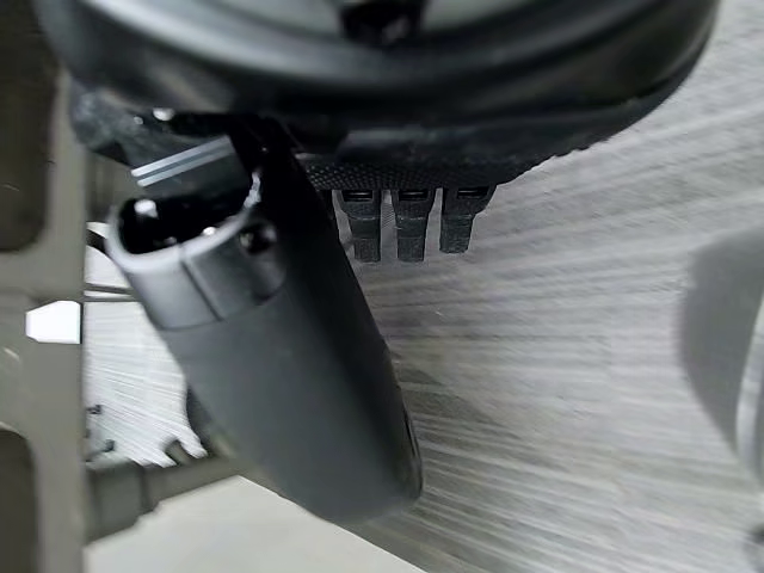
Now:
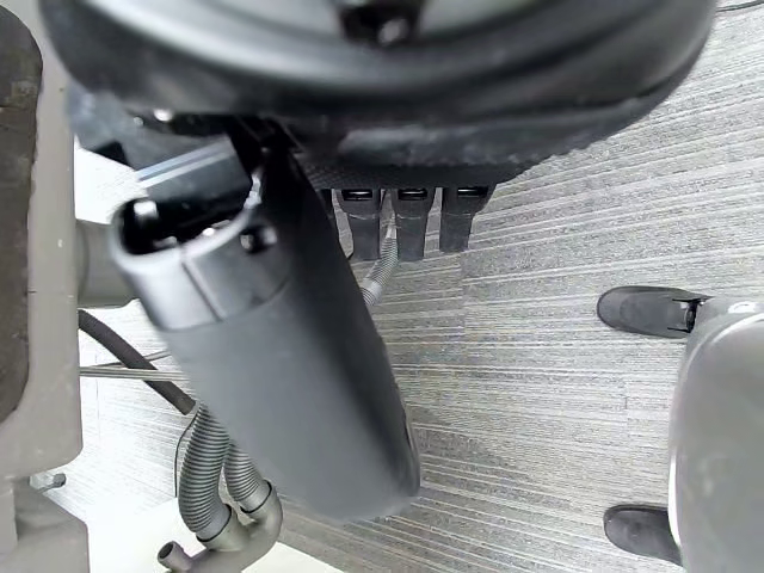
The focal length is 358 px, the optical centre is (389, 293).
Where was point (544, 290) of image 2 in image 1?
[533, 252]
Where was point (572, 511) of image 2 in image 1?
[558, 470]
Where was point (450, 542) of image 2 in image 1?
[442, 500]
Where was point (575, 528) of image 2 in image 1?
[561, 487]
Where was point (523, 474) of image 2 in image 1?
[512, 433]
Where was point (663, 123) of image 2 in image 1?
hidden
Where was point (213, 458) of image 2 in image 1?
hidden
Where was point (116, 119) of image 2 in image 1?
on the gripper
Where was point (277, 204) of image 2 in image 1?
on the gripper
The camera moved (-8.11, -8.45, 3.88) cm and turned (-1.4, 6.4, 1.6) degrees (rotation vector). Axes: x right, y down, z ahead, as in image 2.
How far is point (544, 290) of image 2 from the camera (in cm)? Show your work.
In image 1: (533, 252)
Lens distortion: small
Without the rotation = (533, 252) rotated by (1.4, -6.4, -1.6) degrees = (487, 241)
Shift in x = 487 - 544 = -57 px
Pixels from centre = 487 - 389 = 98 px
Depth = (focal length * move right - pixels from centre * move ahead) / shift = (358 * (-8.11) - 98 * 3.88) / (-57) = (-2903.38 - 380.24) / (-57) = -3283.62 / (-57) = 57.6 cm
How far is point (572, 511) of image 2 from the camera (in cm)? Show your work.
In image 1: (558, 470)
Lens distortion: small
Without the rotation = (558, 470) rotated by (1.4, -6.4, -1.6) degrees = (514, 448)
Shift in y = 448 - 511 = -63 px
Pixels from centre = 448 - 293 = 155 px
Depth = (focal length * move down - pixels from centre * move ahead) / shift = (358 * (-8.45) - 155 * 3.88) / (-63) = (-3025.1 - 601.4) / (-63) = -3626.5 / (-63) = 57.6 cm
